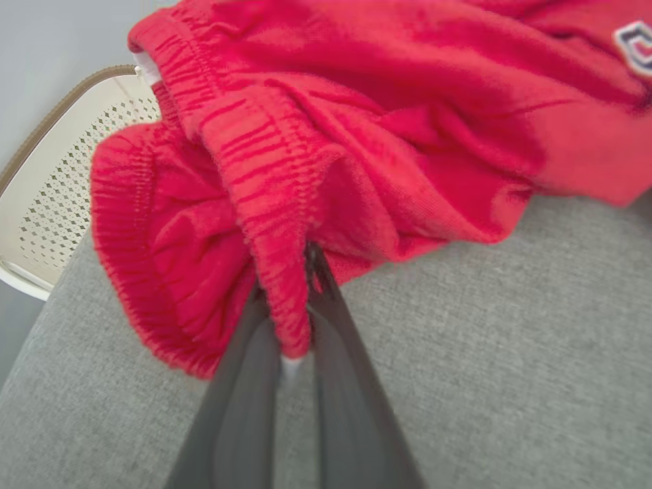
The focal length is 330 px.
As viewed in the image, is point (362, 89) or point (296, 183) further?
point (362, 89)

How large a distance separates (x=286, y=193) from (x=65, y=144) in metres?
0.475

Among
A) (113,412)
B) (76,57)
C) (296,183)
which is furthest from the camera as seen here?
(76,57)

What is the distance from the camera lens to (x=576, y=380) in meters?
0.106

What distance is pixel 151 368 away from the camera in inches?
4.25

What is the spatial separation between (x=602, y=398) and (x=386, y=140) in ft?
0.323

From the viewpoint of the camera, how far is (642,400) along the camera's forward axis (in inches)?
4.09

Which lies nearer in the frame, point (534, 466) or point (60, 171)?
point (534, 466)

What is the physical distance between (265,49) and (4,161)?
43.4cm

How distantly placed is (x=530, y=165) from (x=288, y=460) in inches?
4.20

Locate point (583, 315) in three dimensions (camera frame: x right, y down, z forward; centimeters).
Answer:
(8.0, 2.2, 11.1)

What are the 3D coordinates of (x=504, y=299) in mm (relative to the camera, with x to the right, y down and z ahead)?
(56, 17, 112)

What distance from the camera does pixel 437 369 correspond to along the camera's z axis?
10.6 cm

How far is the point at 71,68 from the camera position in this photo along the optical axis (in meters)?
0.374

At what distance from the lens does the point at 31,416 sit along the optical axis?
107 millimetres

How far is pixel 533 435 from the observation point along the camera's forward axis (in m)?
0.101

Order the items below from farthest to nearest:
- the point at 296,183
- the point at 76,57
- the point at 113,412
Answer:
the point at 76,57 > the point at 113,412 > the point at 296,183

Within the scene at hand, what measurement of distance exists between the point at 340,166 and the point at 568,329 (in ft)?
0.285

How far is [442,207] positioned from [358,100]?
0.138ft

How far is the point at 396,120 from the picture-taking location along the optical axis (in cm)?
10.4

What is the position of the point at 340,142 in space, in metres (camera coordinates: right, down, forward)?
(0.004, -0.029, 0.095)

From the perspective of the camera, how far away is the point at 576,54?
8.5 centimetres
